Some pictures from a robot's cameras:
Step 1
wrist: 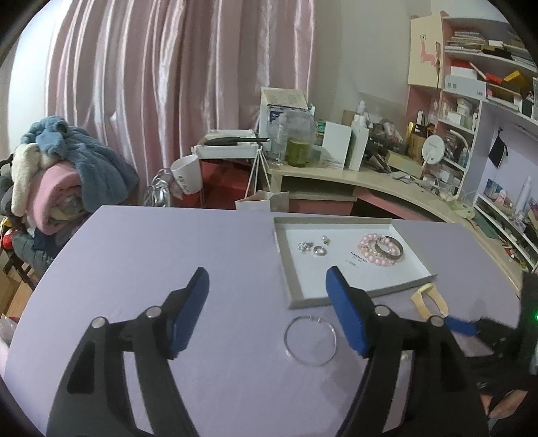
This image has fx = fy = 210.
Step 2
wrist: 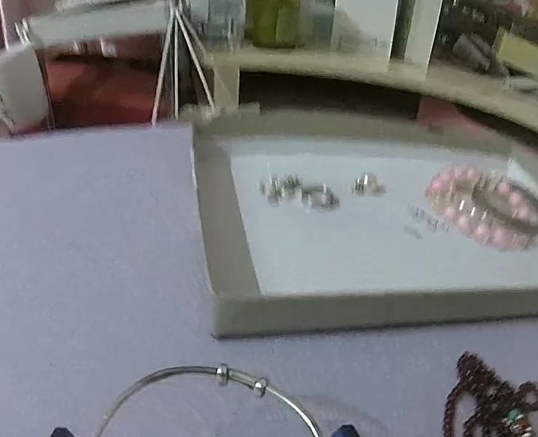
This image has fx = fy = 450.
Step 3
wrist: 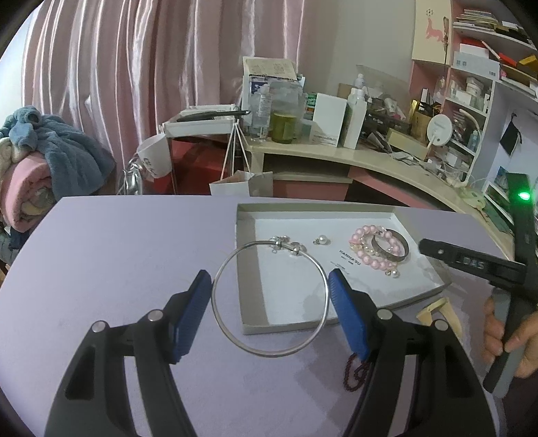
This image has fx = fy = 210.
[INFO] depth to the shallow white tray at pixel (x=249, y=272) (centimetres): 24.6
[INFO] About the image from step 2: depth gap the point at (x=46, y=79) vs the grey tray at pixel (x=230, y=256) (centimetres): 32.9
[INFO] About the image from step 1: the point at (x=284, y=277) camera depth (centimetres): 27.8
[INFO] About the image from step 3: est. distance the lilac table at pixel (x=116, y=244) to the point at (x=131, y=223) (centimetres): 5.0
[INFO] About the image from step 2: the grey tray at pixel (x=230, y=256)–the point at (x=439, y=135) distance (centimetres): 23.4
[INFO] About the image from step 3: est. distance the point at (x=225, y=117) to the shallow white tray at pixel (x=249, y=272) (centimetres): 48.9
